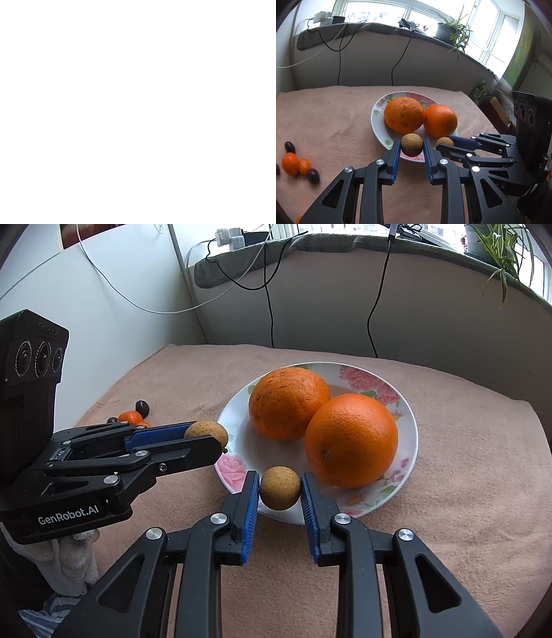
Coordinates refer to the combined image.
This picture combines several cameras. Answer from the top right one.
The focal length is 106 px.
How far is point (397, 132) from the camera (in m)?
0.18
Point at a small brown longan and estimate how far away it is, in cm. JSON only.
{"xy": [412, 145], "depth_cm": 10.9}
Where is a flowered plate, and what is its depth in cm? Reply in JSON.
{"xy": [378, 110], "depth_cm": 19.5}
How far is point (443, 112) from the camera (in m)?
0.18
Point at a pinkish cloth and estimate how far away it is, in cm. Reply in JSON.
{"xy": [328, 112], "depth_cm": 17.8}
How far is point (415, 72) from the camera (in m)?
0.47
